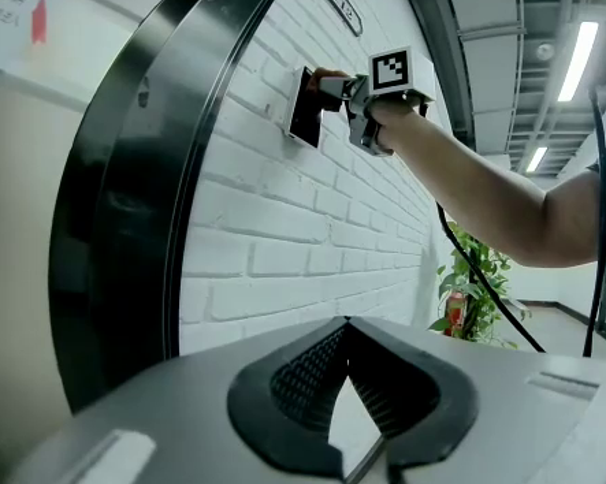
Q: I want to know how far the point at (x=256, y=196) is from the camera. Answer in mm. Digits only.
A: 324
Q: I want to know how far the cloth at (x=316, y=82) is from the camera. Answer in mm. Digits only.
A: 323
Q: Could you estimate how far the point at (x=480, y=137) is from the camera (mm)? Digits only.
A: 2373
